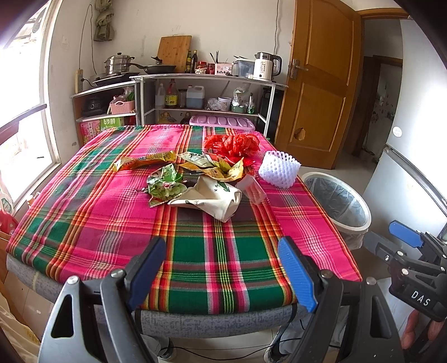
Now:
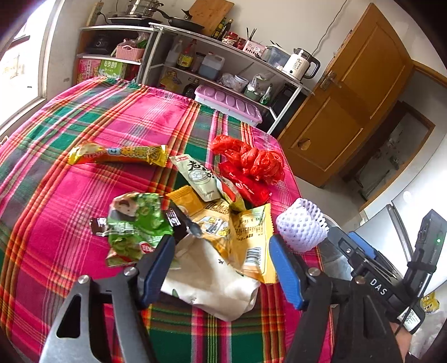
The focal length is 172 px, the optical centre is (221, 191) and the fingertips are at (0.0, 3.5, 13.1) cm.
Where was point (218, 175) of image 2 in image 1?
[208, 155]
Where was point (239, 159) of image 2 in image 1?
[223, 145]
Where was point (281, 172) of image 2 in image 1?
[256, 145]
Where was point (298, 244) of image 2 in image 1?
[279, 180]
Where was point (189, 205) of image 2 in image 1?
[191, 167]
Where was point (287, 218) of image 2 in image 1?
[264, 166]
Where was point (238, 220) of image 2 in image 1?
[228, 175]
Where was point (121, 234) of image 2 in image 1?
[154, 184]
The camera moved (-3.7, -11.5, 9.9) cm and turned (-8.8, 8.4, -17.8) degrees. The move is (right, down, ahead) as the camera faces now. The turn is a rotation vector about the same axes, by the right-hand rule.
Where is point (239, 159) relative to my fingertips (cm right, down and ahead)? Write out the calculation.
In image 1: (223, 145)
Lens distortion: small
Corrected for the turn = (223, 145) rotated by (8.8, -8.4, 17.8) degrees = (217, 114)
Disparity in y = 114 - 159 = -45 px
Pixels from centre = 114 - 191 = -77 px
Depth = (focal length * move down - pixels from centre * move ahead) / disparity = (172 * (-11.5) - (-77) * 9.9) / (-45) = (-1978 - (-762.3)) / (-45) = -1215.7 / (-45) = 27.0 cm
Right of the camera ~ 2.9 cm
Down from the camera ~ -5.3 cm
From the fingertips = (right, down, depth) - fingertips = (2.9, -5.3, 27.0) - (0.0, 3.5, 13.1) = (2.9, -8.8, 13.9) cm
Would closing now pinch that exact spot? no
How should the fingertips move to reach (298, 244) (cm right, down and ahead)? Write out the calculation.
In image 1: (279, 180)
Lens distortion: too large to triangulate
Estimated depth ~ 21.7 cm
Right of the camera ~ 10.9 cm
Down from the camera ~ 7.4 cm
From the fingertips = (right, down, depth) - fingertips = (10.9, 7.4, 21.7) - (0.0, 3.5, 13.1) = (10.9, 3.9, 8.6) cm
Would closing now pinch that exact spot? no
